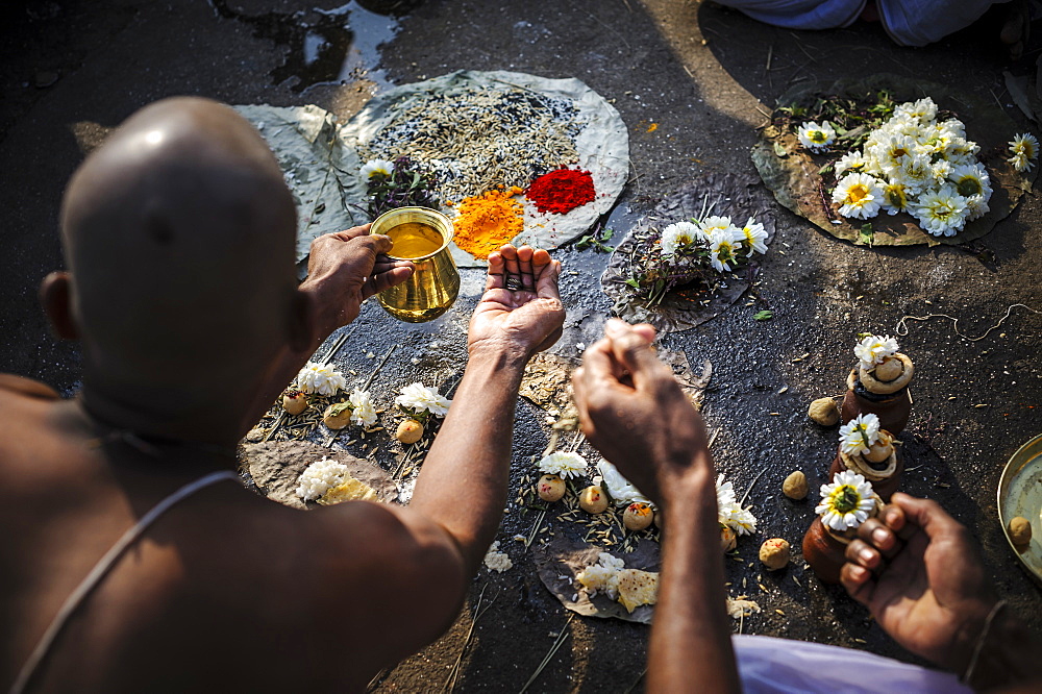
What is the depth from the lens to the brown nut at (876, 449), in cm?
254.1
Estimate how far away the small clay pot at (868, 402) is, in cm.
278.7
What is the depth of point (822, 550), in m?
2.56
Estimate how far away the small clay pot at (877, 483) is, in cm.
260.5
